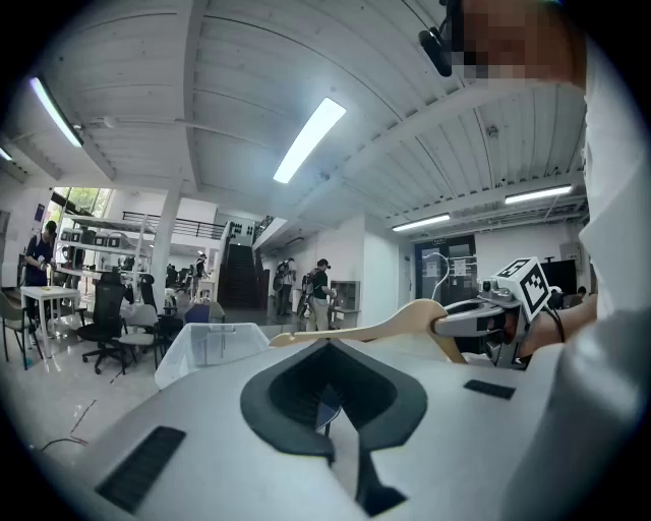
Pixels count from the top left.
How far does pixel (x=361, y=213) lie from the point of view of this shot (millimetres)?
about 3313 mm
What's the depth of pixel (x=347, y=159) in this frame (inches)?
about 73.3 in
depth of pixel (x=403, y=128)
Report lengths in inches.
about 46.0 in
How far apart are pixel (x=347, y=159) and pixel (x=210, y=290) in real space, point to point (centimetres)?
about 470.3 cm
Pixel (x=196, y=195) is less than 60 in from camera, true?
no
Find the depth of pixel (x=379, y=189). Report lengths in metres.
about 2.479 m
